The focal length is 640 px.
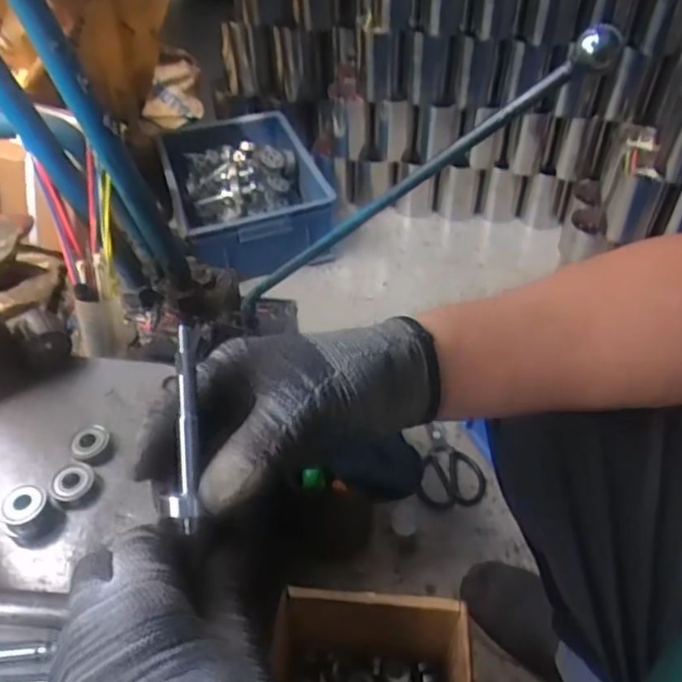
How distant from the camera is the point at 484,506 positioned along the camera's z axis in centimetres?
93.1

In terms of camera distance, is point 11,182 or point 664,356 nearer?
point 664,356

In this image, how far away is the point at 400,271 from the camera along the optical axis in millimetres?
1295

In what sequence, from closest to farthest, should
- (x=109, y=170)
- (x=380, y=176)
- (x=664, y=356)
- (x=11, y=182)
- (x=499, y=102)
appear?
1. (x=664, y=356)
2. (x=109, y=170)
3. (x=11, y=182)
4. (x=499, y=102)
5. (x=380, y=176)

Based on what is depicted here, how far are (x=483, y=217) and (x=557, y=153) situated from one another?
214 millimetres

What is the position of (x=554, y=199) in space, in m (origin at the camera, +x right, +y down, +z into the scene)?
(0.449, -0.299, 1.353)

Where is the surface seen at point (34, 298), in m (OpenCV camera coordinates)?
(-0.335, -0.047, 0.699)

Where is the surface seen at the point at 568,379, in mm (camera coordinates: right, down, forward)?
(139, 24, 391)

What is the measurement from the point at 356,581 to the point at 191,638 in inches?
25.21

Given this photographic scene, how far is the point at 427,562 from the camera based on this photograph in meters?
0.873

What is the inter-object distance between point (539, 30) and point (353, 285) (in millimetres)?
568

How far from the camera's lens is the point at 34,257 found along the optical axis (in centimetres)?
101.3

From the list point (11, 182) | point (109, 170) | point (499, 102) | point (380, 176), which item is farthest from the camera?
point (380, 176)

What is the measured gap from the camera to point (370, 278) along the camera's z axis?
130.3 centimetres

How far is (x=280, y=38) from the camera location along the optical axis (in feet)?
4.632

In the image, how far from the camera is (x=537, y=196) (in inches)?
53.46

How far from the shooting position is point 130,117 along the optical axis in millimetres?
1318

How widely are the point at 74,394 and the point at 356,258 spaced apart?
891 millimetres

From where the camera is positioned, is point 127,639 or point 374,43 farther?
point 374,43

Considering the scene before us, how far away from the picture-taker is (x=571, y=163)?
129.0 cm

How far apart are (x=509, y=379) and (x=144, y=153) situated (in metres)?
1.250

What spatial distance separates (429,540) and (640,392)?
564 millimetres

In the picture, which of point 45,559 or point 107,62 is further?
point 107,62
